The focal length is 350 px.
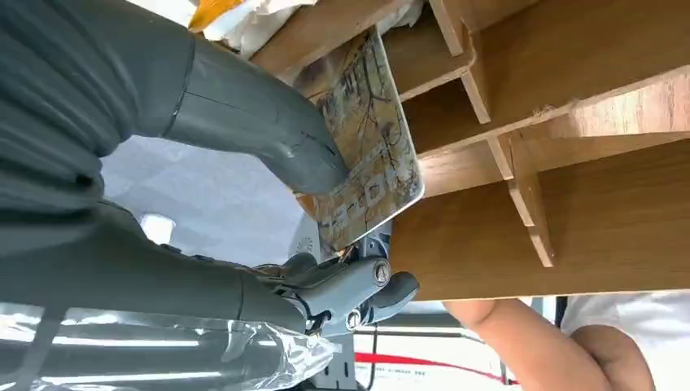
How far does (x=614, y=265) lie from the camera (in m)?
0.158

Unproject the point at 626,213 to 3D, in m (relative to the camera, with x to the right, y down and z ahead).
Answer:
(0.131, 0.007, 0.163)

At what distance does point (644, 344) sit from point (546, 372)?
152 mm

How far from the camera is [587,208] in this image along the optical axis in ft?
0.570

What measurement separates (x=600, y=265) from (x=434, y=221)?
92 mm

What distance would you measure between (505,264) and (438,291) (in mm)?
42

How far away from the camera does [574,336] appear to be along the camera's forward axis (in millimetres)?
562

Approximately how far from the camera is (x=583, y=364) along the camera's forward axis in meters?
0.510

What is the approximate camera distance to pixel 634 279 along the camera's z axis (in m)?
0.152

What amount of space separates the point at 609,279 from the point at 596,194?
4.3 cm

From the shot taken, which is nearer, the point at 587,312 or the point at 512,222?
the point at 512,222

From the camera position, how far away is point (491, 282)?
0.623 ft

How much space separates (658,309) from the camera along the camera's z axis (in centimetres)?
51.5

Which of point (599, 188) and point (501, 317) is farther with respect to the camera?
point (501, 317)

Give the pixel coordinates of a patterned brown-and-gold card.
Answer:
(371, 155)

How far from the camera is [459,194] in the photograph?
22.4 centimetres

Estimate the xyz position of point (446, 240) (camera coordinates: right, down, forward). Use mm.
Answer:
(62, 27, 218)
